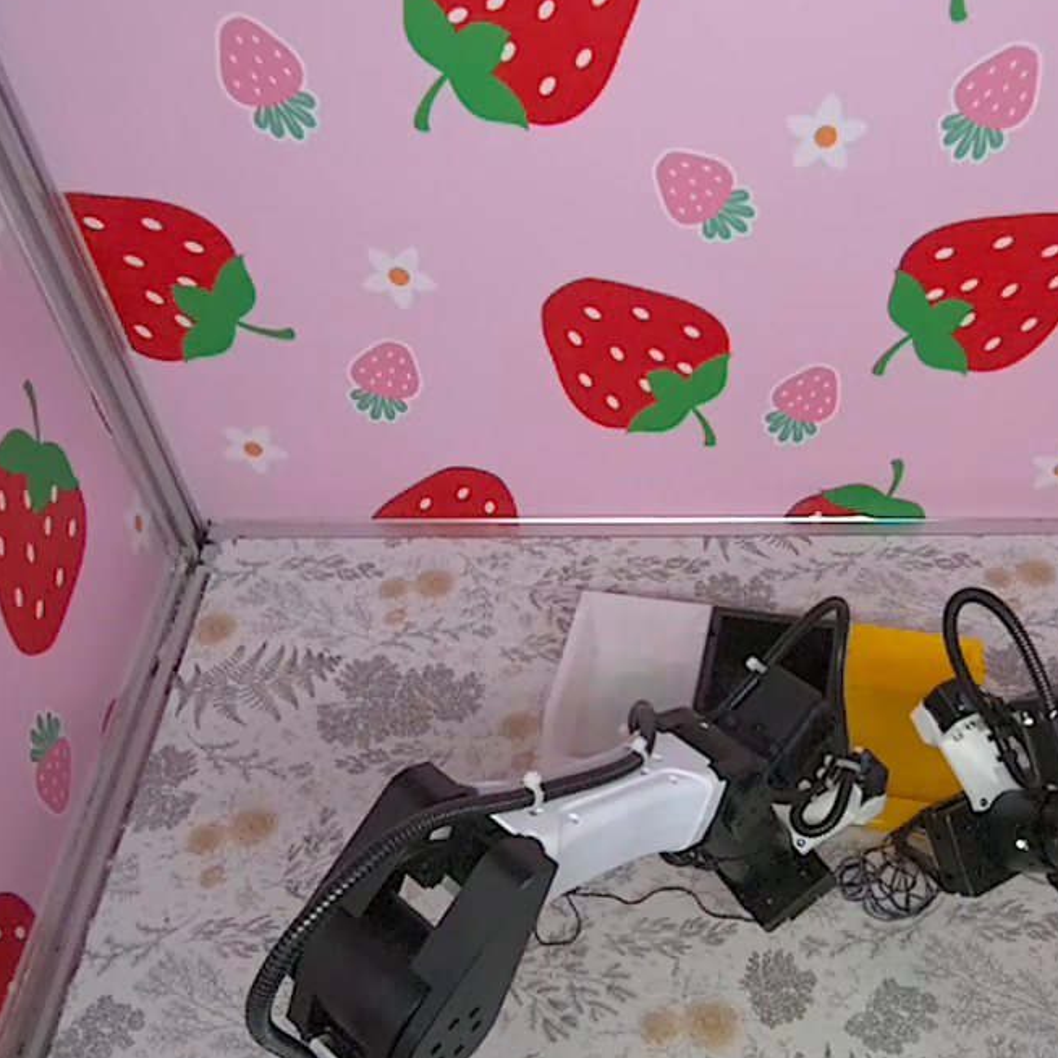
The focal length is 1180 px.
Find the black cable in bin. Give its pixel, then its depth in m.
(756, 715), 0.802 m
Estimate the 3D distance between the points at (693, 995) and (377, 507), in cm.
63.6
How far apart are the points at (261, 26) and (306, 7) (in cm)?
3.8
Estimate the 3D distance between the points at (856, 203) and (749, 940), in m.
0.622
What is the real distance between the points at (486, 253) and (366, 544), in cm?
34.4
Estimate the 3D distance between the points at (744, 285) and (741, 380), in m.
0.111
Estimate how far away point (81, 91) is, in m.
0.929
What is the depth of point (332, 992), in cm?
54.3
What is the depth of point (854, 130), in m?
0.955
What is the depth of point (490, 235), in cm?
101.7
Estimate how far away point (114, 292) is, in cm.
104.9
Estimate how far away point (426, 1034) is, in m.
0.523
